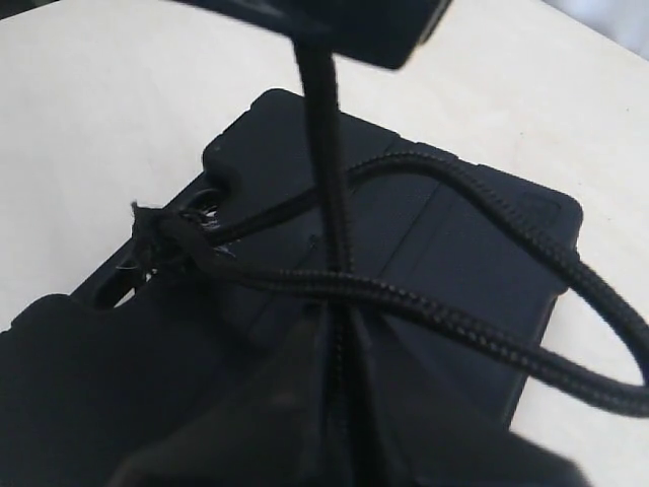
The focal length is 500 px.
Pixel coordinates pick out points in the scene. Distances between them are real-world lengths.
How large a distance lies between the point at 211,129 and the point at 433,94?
0.185 metres

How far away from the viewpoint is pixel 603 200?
342 millimetres

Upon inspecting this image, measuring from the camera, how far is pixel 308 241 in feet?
0.837

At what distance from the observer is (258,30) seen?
0.486 meters

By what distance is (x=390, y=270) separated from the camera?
0.240m

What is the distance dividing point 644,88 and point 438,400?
1.441ft

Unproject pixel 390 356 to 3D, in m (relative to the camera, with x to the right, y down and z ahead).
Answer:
(0.012, 0.024, 0.089)

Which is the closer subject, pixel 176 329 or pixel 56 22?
pixel 176 329

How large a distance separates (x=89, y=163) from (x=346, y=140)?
0.208 meters

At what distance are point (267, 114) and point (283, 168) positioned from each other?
0.164 feet

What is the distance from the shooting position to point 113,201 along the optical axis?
358 mm

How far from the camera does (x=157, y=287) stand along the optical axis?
0.240 meters

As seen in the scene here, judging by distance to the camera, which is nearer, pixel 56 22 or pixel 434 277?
pixel 434 277

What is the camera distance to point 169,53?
0.468 m

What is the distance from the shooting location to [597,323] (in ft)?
0.941

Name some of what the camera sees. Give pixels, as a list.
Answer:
- handle (152,227)

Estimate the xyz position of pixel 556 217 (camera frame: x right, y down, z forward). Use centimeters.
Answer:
(11.9, -0.3, 25.8)

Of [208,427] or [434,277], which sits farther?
[434,277]
